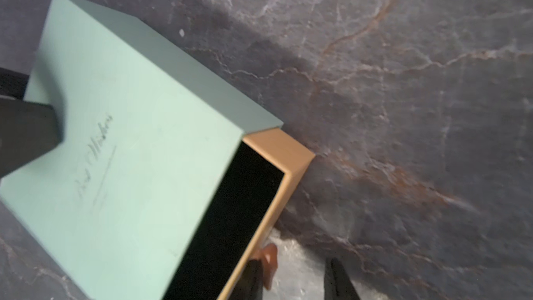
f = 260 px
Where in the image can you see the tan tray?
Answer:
(279,147)
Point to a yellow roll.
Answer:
I can't find the yellow roll in this picture.
